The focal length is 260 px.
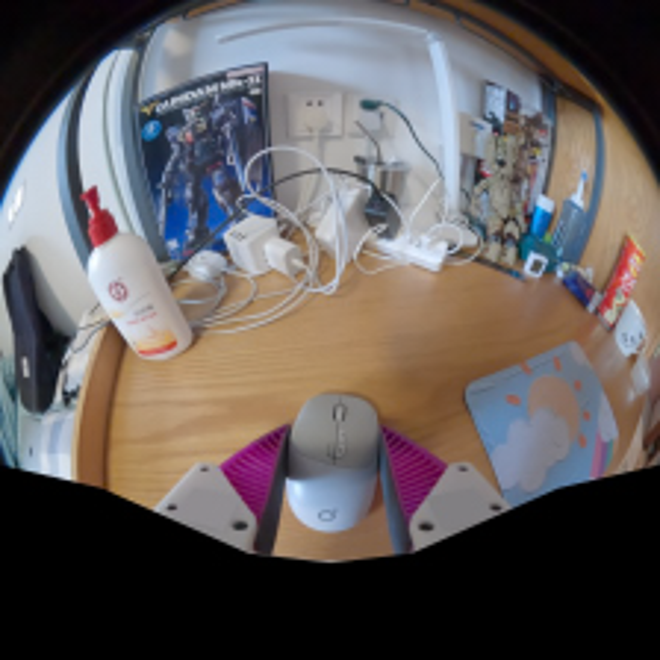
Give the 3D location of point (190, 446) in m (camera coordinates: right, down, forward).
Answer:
(-0.125, 0.104, 0.187)

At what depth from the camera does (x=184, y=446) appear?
186 mm

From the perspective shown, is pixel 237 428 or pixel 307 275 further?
pixel 307 275

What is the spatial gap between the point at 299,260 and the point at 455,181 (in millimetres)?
315

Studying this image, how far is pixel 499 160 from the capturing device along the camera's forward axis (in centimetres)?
29.0

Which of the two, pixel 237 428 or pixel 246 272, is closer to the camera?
pixel 237 428

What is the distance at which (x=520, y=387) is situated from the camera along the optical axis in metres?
0.216

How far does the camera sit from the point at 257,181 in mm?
304

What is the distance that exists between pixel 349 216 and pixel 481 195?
11.34 inches

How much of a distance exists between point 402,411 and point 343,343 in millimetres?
92

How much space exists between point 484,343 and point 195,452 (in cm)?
32.0

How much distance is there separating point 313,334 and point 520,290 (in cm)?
33.5

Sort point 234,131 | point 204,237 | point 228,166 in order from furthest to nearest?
point 204,237, point 228,166, point 234,131

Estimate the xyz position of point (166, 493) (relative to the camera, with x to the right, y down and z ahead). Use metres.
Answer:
(-0.144, 0.144, 0.153)

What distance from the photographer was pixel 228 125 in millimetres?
229

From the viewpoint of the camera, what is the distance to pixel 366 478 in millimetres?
126

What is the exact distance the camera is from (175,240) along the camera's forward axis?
0.330 meters

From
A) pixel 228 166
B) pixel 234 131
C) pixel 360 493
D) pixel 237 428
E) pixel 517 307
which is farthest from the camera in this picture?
pixel 517 307

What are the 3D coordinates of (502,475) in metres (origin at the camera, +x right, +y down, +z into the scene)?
(0.151, 0.129, 0.158)

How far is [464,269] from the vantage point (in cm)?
35.8

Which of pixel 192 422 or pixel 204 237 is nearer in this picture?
pixel 192 422

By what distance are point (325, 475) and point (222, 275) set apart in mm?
305

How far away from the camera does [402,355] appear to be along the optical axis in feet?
0.830
